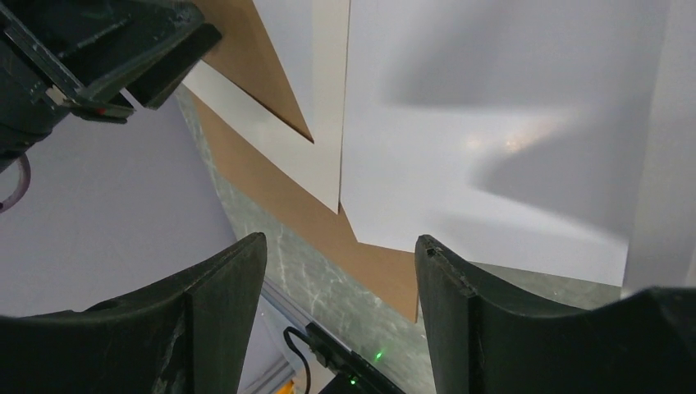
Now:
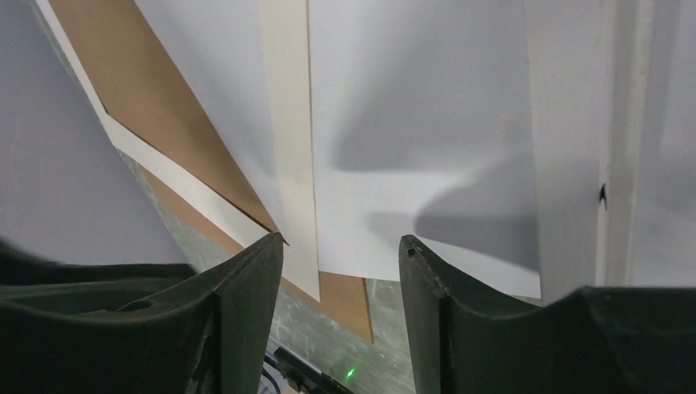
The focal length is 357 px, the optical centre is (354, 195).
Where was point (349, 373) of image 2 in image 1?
[378, 355]
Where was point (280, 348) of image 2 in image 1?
[312, 323]
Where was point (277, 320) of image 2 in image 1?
[316, 294]
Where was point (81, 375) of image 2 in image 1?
on the gripper
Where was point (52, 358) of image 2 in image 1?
on the gripper
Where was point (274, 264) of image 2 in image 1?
on the gripper
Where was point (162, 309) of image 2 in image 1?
on the gripper
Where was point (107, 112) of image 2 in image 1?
hidden
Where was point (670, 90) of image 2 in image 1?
out of view
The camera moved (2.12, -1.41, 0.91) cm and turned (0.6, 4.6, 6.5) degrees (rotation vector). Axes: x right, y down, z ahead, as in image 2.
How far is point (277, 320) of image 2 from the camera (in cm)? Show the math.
In image 1: (316, 294)
Lens distortion: small
With the camera's turn undone = (316, 294) rotated by (-0.6, -4.6, -6.5) degrees = (298, 304)
Shift in x = 298 - 277 = 21 px
Pixels from centre = 298 - 354 = -56 px
Depth = (focal length × move right - pixels from centre × move ahead) / shift = (357 × 2.12 - (-56) × 0.91) / 21 = (756.84 - (-50.96)) / 21 = 807.8 / 21 = 38.5 cm
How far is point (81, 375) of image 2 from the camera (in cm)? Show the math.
In image 1: it moves with the camera, so can't triangulate
Estimated depth ≈ 4.4 cm
